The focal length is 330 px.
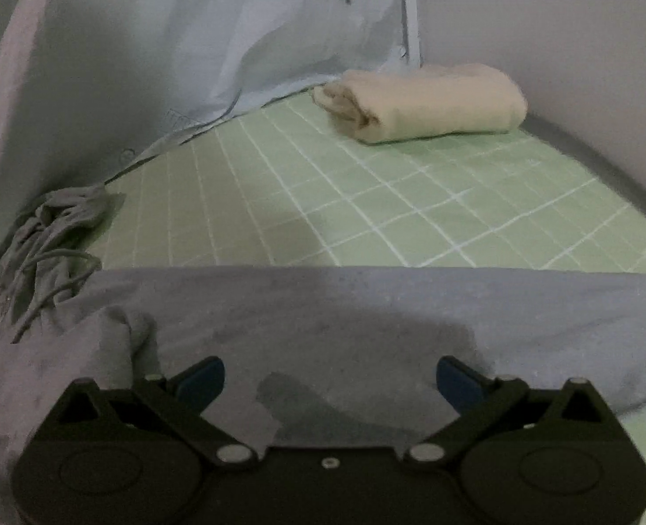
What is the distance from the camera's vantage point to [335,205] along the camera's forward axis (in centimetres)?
25.4

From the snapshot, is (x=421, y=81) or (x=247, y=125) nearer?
(x=421, y=81)

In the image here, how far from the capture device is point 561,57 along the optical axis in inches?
9.97

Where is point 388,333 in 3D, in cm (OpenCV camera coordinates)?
(3.5, 3.8, 17.0)

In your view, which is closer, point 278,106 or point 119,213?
point 119,213

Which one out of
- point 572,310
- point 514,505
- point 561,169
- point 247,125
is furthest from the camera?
point 247,125

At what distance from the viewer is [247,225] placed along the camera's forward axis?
0.256 meters

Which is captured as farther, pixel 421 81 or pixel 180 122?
pixel 180 122

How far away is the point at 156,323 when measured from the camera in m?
0.201

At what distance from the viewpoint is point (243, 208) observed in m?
0.274

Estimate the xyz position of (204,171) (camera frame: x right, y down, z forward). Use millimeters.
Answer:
(-133, -102, 342)

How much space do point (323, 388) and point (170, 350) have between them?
3.95 inches

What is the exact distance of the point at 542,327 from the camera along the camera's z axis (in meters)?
0.152

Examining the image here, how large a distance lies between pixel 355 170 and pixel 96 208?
0.945 ft

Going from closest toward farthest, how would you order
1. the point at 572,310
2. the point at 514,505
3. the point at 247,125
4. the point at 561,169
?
the point at 514,505 < the point at 572,310 < the point at 561,169 < the point at 247,125

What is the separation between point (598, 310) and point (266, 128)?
1.304 ft

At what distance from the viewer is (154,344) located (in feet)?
0.618

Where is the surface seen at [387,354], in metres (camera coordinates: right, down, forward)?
(0.033, 0.047, 0.161)

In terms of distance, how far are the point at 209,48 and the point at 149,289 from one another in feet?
1.138

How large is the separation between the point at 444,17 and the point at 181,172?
18.07 inches

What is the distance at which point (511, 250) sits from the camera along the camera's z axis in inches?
7.65

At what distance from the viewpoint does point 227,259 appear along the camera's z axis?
23.2 cm

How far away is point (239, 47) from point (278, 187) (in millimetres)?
258
